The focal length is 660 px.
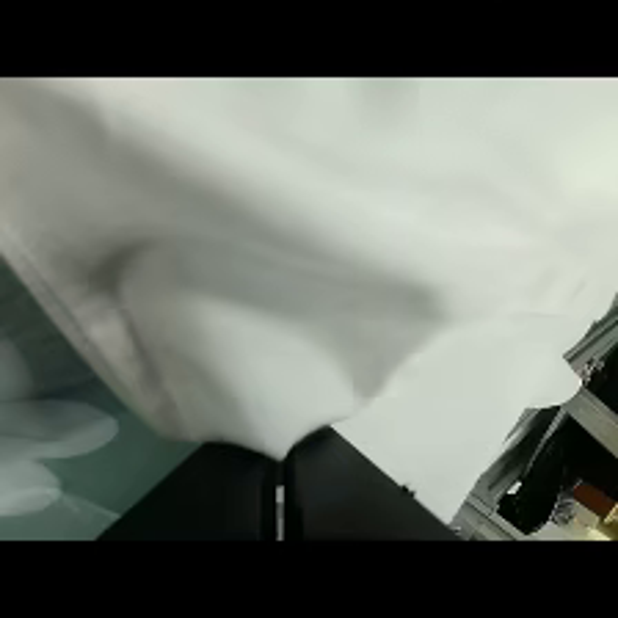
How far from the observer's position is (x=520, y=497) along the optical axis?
1.899 feet

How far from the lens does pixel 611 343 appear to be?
0.532m

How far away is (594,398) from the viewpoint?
0.511m

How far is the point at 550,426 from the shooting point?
0.559 m

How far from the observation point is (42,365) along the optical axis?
12.8cm

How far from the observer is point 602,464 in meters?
0.563

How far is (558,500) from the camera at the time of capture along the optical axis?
1.883 feet

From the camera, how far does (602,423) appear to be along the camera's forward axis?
49.3 centimetres
